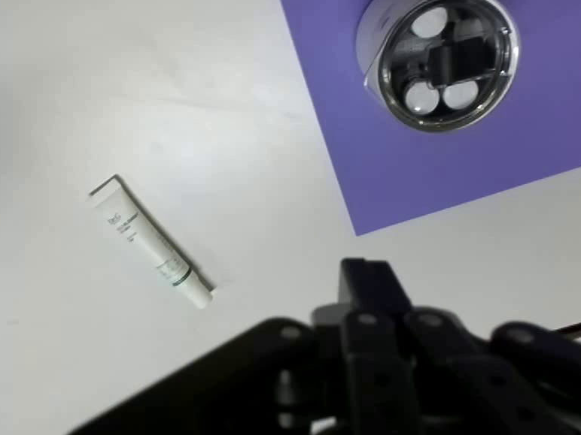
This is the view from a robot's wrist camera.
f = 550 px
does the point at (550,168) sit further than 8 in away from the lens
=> yes
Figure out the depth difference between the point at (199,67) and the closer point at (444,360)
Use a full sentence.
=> From the viewpoint, the point at (199,67) is farther than the point at (444,360) by approximately 12.8 in.
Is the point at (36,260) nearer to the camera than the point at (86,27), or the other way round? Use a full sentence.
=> Looking at the point at (86,27) and the point at (36,260), what sits nearer the lens is the point at (86,27).
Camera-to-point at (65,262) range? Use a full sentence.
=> Judging by eye, the point at (65,262) is 19.9 in from the camera.
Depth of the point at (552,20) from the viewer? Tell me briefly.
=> The camera depth at the point at (552,20) is 16.9 in.
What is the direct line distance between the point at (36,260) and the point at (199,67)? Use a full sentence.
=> From the point at (36,260) to the point at (199,67) it is 9.4 in.
